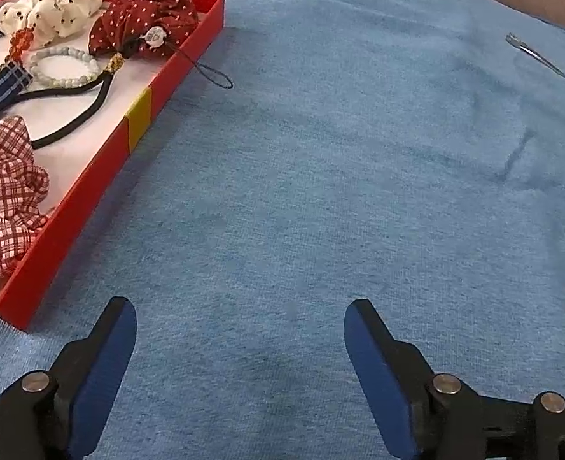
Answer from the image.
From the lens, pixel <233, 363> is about 15.1 cm away.
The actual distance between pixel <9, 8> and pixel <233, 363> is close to 30.0 cm.
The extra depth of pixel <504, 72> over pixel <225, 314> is 14.1 cm.
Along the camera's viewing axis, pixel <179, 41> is 21.3 cm out.
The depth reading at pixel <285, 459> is 13.4 cm.
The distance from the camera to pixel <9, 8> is 21.2 cm.
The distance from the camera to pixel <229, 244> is 17.8 cm.
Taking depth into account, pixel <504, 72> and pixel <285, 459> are 35.4 cm apart.
